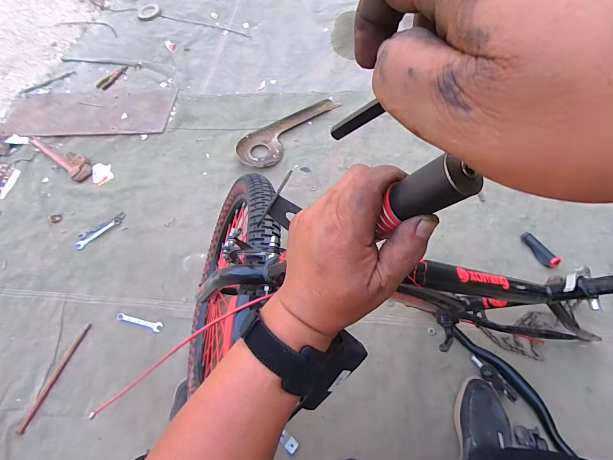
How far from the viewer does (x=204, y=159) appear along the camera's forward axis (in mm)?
1150

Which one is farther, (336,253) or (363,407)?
(363,407)

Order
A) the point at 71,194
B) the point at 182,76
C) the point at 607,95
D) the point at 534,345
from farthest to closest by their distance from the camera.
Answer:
the point at 182,76, the point at 71,194, the point at 534,345, the point at 607,95

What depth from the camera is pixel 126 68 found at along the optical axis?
136.8 centimetres

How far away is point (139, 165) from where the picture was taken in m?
1.166

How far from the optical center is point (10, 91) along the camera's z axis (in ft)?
4.265

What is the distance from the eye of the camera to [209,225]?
1041 mm

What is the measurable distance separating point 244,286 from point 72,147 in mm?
1110

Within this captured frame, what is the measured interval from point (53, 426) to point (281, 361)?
36.39 inches

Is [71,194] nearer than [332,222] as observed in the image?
No

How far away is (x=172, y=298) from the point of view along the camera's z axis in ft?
3.034

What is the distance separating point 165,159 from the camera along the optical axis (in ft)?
3.831

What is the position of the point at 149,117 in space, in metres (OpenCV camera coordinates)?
(-0.611, -0.438, 1.238)

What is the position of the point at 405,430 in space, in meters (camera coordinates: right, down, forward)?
(0.225, 0.453, 0.721)

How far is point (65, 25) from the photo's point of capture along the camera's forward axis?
1528 mm

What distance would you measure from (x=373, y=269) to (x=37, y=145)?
1.427 meters

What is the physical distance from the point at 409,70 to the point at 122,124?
1399 mm

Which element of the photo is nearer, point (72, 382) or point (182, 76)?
point (72, 382)

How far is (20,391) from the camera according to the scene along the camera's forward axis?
0.866 m

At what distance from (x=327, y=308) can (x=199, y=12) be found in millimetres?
1800

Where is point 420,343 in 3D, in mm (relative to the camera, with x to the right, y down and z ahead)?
(287, 286, 800)

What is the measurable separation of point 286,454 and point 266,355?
64.5 centimetres

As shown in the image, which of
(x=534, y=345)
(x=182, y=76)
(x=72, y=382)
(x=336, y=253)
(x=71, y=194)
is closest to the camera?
(x=336, y=253)
